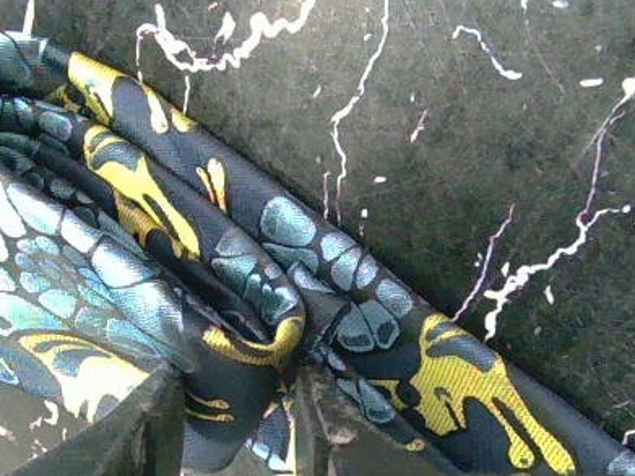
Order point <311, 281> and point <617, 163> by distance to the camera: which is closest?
That would be point <617, 163>.
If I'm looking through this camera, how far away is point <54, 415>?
Maybe 22.3 cm.
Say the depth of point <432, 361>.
13.1 cm, roughly.
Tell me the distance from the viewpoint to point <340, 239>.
The camera is 13.7 cm from point <340, 239>.
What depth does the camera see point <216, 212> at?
Roughly 14.2 cm from the viewpoint.
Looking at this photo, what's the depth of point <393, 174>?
13.2 cm or so.
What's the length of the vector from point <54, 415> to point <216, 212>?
About 12.2 cm, straight-line.
